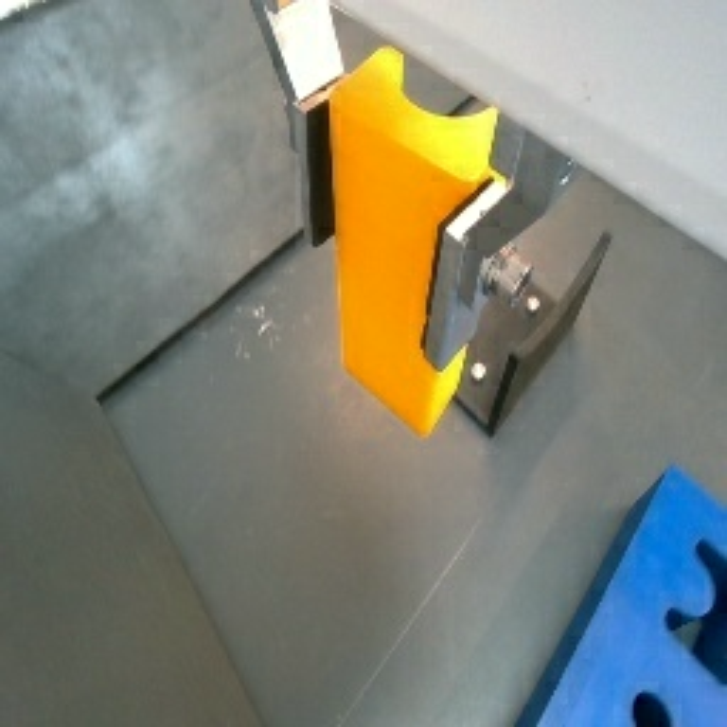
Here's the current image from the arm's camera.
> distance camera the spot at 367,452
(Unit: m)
0.328 m
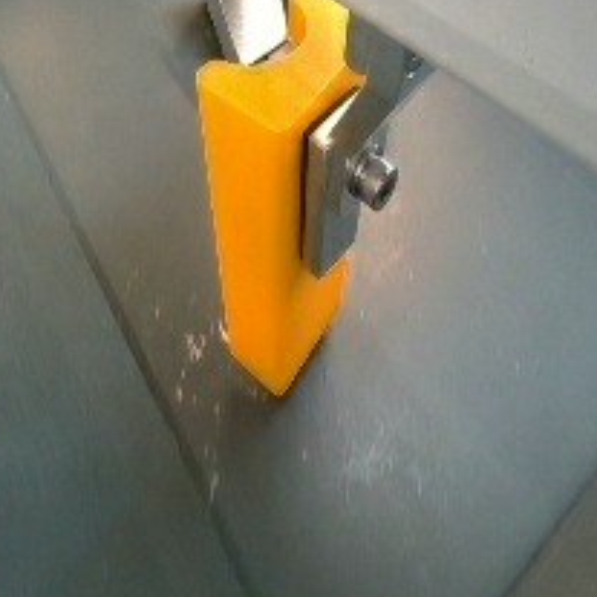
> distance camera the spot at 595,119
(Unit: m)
0.064 m
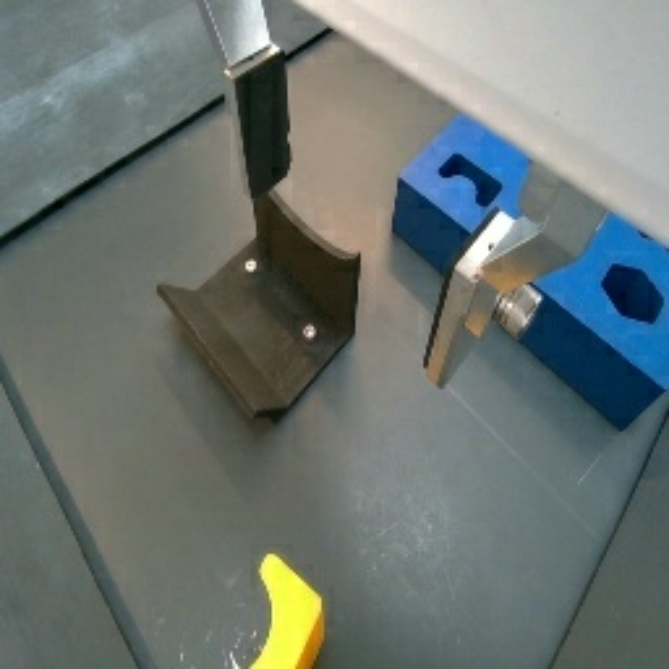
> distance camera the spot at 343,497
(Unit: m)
0.287 m
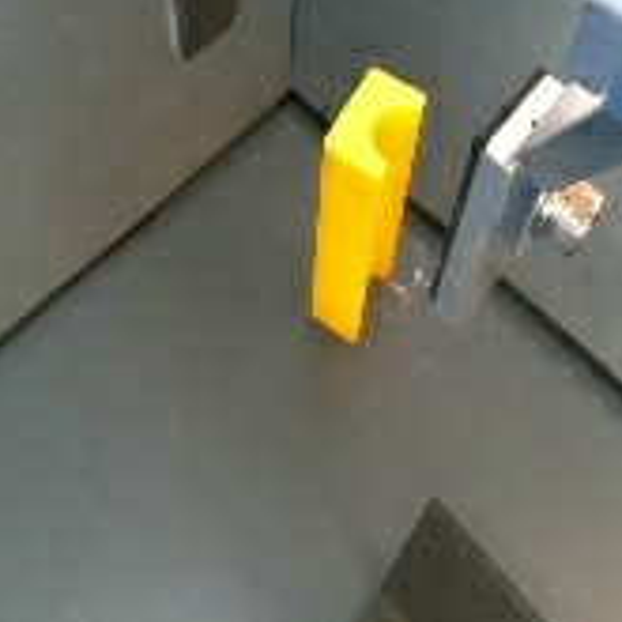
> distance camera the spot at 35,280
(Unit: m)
0.317 m
